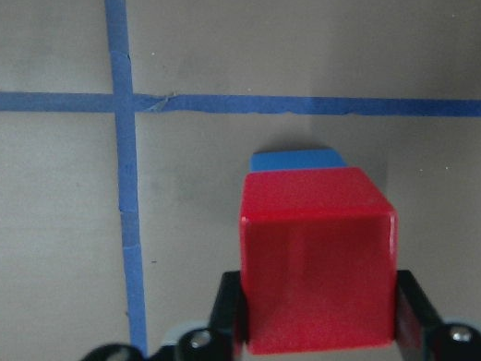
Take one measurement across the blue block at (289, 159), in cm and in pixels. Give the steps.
Actual size: about 4.9 cm
Opposite edges: (250, 162), (341, 157)
Size in the image = sqrt((341 - 250)^2 + (162 - 157)^2) = 91 px
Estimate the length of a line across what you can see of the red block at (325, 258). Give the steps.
Actual size: about 4.7 cm
Opposite edges: (242, 263), (395, 255)
Size in the image = sqrt((395 - 242)^2 + (263 - 255)^2) = 153 px
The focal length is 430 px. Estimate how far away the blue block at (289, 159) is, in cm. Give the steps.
Distance = focal length * actual size / size in the image = 430 * 4.9 / 91 = 23.2 cm
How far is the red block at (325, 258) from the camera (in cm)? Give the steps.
Distance = focal length * actual size / size in the image = 430 * 4.7 / 153 = 13.2 cm
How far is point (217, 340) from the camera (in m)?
0.111
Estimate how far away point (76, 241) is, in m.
0.242
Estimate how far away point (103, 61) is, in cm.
21.7
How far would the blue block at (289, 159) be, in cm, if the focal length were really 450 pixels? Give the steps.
Distance = focal length * actual size / size in the image = 450 * 4.9 / 91 = 24.2 cm
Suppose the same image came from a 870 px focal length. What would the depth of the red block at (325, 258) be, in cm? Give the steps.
Distance = focal length * actual size / size in the image = 870 * 4.7 / 153 = 26.7 cm
